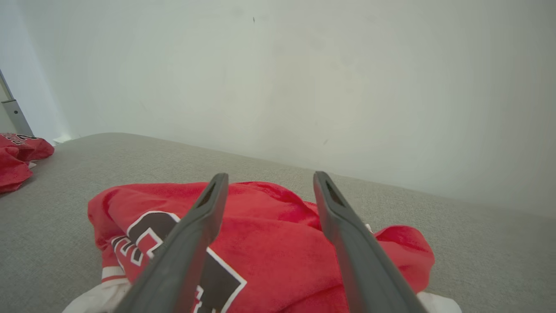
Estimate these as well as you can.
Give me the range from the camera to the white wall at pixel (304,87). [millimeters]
I'd estimate 460mm.
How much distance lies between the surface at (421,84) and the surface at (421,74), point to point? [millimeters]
Approximately 19mm.
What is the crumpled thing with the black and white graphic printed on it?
It is a piece of red fabric, which looks like a garment such as a jersey or shirt.
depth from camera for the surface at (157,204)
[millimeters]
That's 173mm.
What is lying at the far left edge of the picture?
It is a piece of crumpled red fabric with some dark and white patterning on it.
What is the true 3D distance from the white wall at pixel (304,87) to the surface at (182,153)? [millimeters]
I'd say 283mm.
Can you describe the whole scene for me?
Two dark gripper fingers reach over a crumpled red cloth with black and white printing, which rests on a grey surface. More red fabric lies off to the left. A plain, pale wall fills the background.
